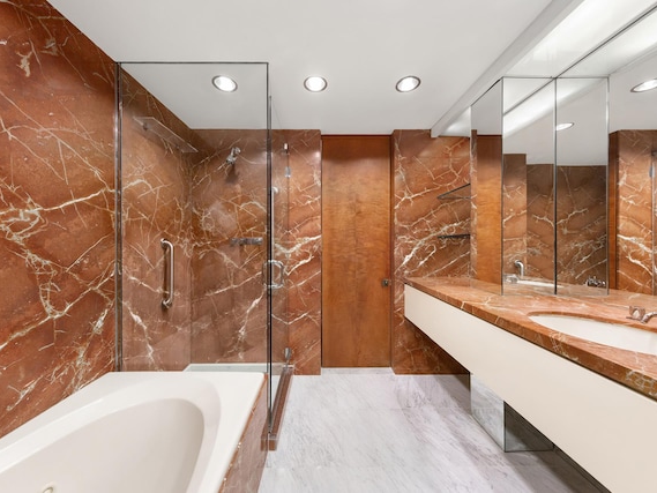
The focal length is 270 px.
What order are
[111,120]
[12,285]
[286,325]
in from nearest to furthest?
[12,285] < [111,120] < [286,325]

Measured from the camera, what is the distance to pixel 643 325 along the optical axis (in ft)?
3.59

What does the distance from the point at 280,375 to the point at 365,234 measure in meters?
1.40

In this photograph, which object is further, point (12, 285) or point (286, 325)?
point (286, 325)

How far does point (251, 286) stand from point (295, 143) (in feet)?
4.56

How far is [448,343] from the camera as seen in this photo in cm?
182

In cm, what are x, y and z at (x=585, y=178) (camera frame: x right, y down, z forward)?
(127, -34, 145)

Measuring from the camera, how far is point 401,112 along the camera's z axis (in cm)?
219

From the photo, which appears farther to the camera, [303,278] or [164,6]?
[303,278]

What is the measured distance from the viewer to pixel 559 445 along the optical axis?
972mm

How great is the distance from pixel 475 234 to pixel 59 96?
2.51 metres

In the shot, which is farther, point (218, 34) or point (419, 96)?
point (419, 96)

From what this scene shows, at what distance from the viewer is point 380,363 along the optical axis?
2577 mm

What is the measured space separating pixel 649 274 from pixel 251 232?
1.92 metres

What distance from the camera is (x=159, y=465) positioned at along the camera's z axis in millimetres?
1062

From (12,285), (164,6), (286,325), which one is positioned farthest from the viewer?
(286,325)

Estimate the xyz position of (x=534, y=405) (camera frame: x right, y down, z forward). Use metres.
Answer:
(0.78, 0.61, 1.10)

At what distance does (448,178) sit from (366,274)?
1.15 metres

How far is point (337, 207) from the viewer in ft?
8.39

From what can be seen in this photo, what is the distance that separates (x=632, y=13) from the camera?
1.18 metres

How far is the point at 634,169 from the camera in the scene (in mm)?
1262

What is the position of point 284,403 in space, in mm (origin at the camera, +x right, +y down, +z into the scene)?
(-329, 1143, 1968)

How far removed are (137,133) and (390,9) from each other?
4.87ft
